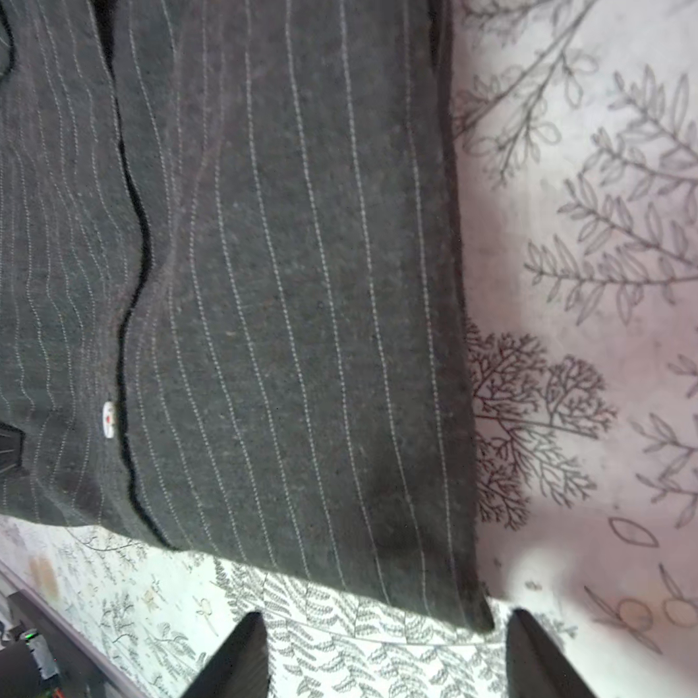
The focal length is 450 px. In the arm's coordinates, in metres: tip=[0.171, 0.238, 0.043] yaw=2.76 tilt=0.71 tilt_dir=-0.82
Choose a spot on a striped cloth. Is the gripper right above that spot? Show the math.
Striped cloth: pixel (198, 190)
Going straight down, the gripper lands at: (462, 561)
Gap right in the image ≈ -0.052 m
Gap up in the image ≈ 0.090 m
Image right, in the arm's axes = (cos(yaw), sin(yaw)) = (cos(2.76), sin(2.76)) = (-0.928, 0.372)
Image up, in the arm's axes = (-sin(yaw), cos(yaw)) = (-0.372, -0.928)
Move = gap right · image right + gap up · image up = -0.052 · (-0.928, 0.372) + 0.090 · (-0.372, -0.928) = (0.015, -0.103) m
New position = tip + move = (0.171, 0.238) + (0.015, -0.103) = (0.186, 0.135) m
Distance to move = √(0.015² + (-0.103)²) = 0.104 m
Lined up (within 0.02 m)? 0.104 ≥ 0.02, so no
